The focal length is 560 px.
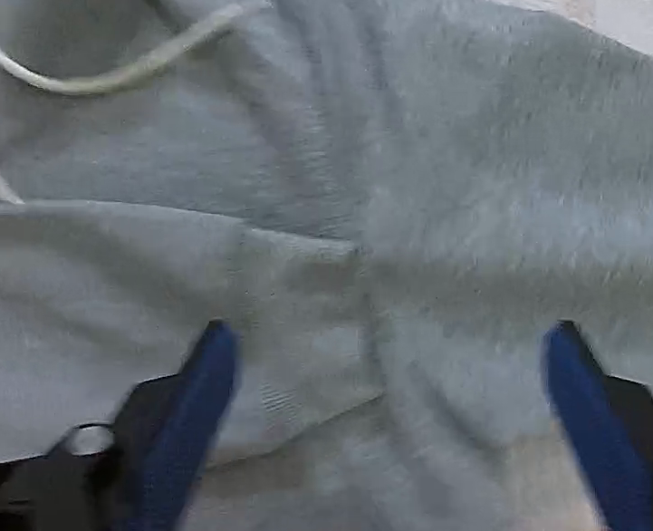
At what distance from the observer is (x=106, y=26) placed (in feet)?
0.72

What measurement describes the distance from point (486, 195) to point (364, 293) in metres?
0.06

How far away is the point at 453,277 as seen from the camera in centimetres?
21.7

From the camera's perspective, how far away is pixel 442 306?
0.22m

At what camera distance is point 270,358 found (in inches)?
9.05

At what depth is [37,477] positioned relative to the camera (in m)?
0.07

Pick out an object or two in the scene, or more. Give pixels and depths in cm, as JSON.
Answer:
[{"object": "grey fleece hoodie", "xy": [226, 186], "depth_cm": 22.4}]

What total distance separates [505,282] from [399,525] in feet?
0.40

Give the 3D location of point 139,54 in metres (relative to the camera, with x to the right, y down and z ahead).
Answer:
(-0.085, -0.089, 0.223)

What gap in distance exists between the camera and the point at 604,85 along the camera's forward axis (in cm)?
20.5

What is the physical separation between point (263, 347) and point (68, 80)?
0.487 ft

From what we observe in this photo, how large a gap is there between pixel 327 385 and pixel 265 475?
5.5cm

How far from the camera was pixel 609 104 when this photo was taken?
206 millimetres

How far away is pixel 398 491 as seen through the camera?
0.23 m

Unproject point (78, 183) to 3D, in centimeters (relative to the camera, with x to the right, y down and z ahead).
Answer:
(-11.4, -3.4, 23.3)
